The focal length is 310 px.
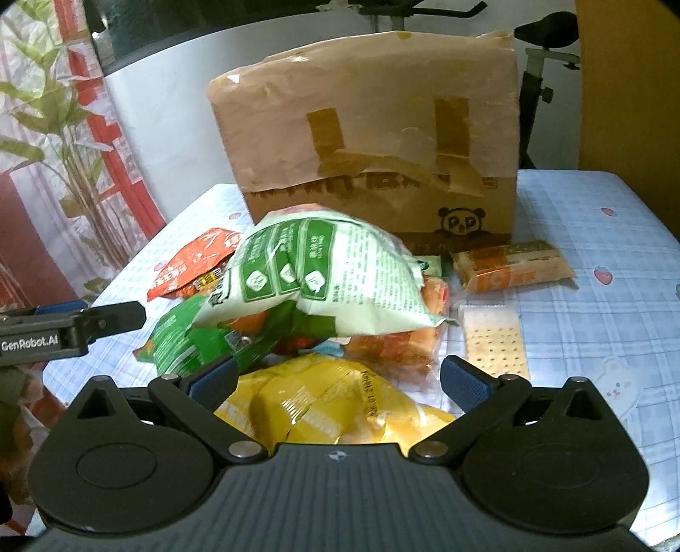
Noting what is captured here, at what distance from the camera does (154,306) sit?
380 millimetres

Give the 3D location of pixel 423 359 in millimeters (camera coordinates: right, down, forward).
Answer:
(61, 56, 216)

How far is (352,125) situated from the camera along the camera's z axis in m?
0.250

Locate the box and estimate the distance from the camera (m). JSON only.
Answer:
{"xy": [374, 140], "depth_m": 0.256}

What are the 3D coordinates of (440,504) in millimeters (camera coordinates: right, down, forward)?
(17, 36, 40)

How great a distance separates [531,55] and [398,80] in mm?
832

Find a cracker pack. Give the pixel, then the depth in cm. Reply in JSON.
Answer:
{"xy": [493, 339], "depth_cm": 21.7}

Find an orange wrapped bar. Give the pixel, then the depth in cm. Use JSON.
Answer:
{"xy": [514, 265], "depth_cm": 25.4}

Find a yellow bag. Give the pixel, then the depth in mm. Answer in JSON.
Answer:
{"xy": [332, 403], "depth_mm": 145}

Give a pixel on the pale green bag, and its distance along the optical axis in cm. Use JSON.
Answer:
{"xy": [319, 280], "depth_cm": 18.5}

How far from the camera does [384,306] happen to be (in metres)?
0.175

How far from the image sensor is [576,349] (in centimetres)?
20.2

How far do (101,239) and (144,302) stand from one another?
390 millimetres

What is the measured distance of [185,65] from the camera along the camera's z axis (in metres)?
0.905

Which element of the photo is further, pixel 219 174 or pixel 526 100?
pixel 219 174

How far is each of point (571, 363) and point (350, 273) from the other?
192 millimetres

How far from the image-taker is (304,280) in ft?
0.611

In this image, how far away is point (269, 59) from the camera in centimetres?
22.9

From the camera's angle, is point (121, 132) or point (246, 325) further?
point (121, 132)

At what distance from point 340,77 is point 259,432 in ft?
0.854

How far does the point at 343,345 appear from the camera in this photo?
0.735 feet
